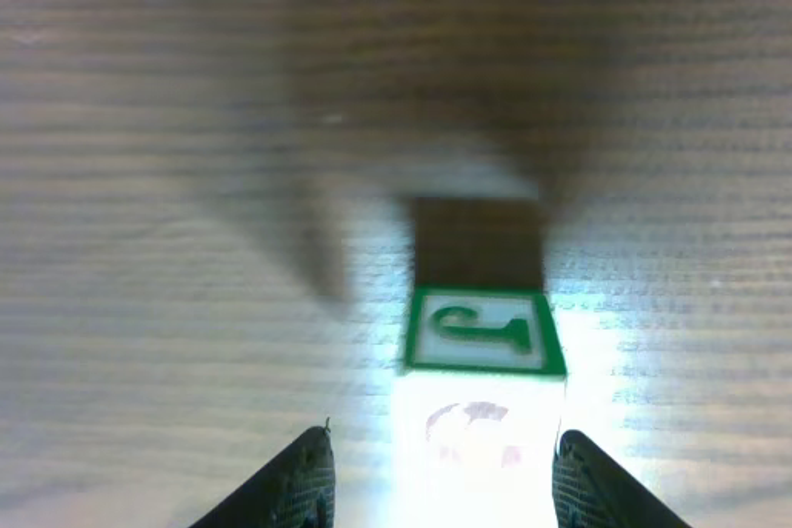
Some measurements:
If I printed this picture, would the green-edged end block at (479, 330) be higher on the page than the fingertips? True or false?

True.

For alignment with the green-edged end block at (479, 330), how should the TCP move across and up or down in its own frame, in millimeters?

Aligning the claw with the green-edged end block at (479, 330) in the gripper's own frame takes 8 millimeters to the right and 21 millimeters up.

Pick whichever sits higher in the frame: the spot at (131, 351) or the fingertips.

In the frame, the spot at (131, 351) appears higher than the fingertips.

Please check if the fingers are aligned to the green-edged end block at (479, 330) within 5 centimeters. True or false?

True.

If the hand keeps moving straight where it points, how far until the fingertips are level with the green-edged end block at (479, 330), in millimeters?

Ignoring sideways offset, the green-edged end block at (479, 330) is ahead of the fingertips along the approach axis by 11 millimeters.

